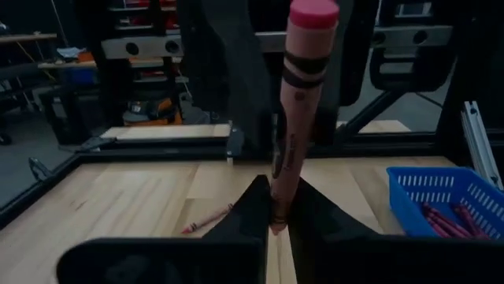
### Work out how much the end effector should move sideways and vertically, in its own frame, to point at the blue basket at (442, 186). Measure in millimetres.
Move 252 millimetres to the right and 121 millimetres down.

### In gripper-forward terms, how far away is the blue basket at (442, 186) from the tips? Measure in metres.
0.216 metres or so.

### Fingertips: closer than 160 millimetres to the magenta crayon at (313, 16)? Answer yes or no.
Yes

